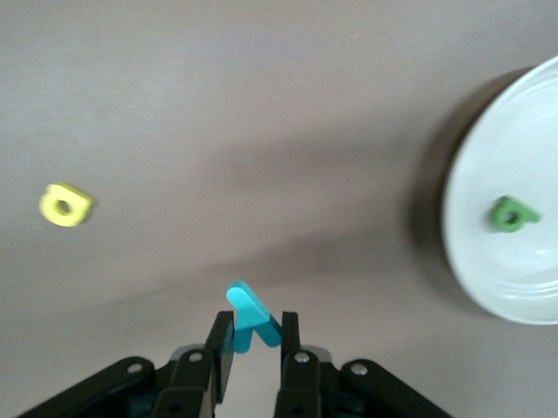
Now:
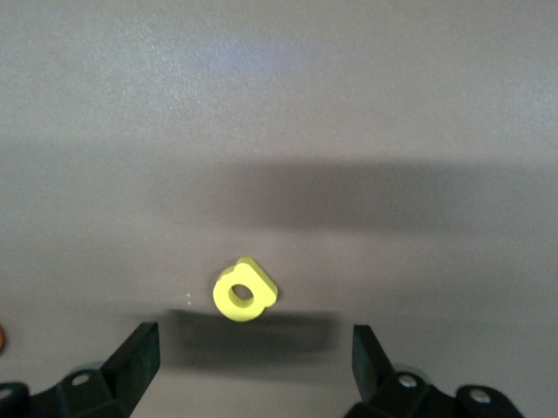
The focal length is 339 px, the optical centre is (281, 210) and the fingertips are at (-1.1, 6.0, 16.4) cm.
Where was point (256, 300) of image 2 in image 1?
[75, 210]
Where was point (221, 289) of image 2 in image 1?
[46, 204]
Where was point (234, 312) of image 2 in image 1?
[61, 220]
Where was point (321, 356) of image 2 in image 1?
[131, 245]
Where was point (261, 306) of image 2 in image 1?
[80, 213]
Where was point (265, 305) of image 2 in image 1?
[84, 212]
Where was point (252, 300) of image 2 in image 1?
[73, 210]
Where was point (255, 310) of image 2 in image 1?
[76, 217]
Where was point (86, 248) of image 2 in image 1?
out of view
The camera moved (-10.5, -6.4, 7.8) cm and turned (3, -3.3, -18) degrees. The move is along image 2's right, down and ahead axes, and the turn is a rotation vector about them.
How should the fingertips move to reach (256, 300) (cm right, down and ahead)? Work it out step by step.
Match in image 1: (75, 210)
Lens distortion: small
Without the rotation = (75, 210) rotated by (-3, 3.3, 18) degrees = (108, 169)
Parallax in x = 108 - 256 = -148 px
Pixels from centre = 108 - 281 = -173 px
Depth = (focal length * move right - pixels from centre * move ahead) / parallax = (339 * (-10.5) - (-173) * 7.8) / (-148) = (-3559.5 - (-1349.4)) / (-148) = -2210.1 / (-148) = 14.9 cm
Right of the camera = (x - centre x) * depth / focal length = (256 - 281) * 14.9 / 339 = -1.1 cm
Down from the camera = (y - centre y) * depth / focal length = (300 - 210) * 14.9 / 339 = 4.0 cm
From the fingertips = (right, down, depth) - fingertips = (-1.1, 4.0, 14.9) - (-1.1, 6.0, 16.4) = (0.0, -2.0, -1.5) cm
Between the fingers? no
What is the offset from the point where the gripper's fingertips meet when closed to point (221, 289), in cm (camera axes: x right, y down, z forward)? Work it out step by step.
Match in image 1: (46, 204)
Lens distortion: small
Without the rotation = (46, 204) rotated by (-3, 3.3, 18) degrees = (85, 155)
Parallax in x = 85 - 221 = -136 px
Pixels from centre = 85 - 281 = -196 px
Depth = (focal length * move right - pixels from centre * move ahead) / parallax = (339 * (-10.5) - (-196) * 7.8) / (-136) = (-3559.5 - (-1528.8)) / (-136) = -2030.7 / (-136) = 14.9 cm
Right of the camera = (x - centre x) * depth / focal length = (221 - 281) * 14.9 / 339 = -2.6 cm
Down from the camera = (y - centre y) * depth / focal length = (289 - 210) * 14.9 / 339 = 3.5 cm
From the fingertips = (right, down, depth) - fingertips = (-2.6, 3.5, 14.9) - (-1.1, 6.0, 16.4) = (-1.5, -2.5, -1.5) cm
Between the fingers? no
